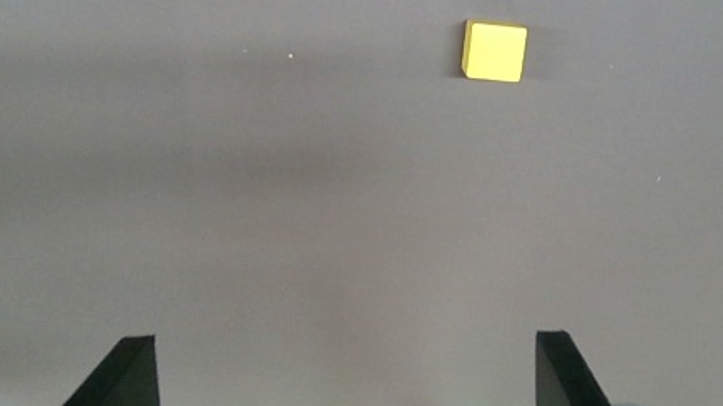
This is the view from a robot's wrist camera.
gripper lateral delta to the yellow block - right: 10.9 centimetres
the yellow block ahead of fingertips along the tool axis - 42.6 centimetres
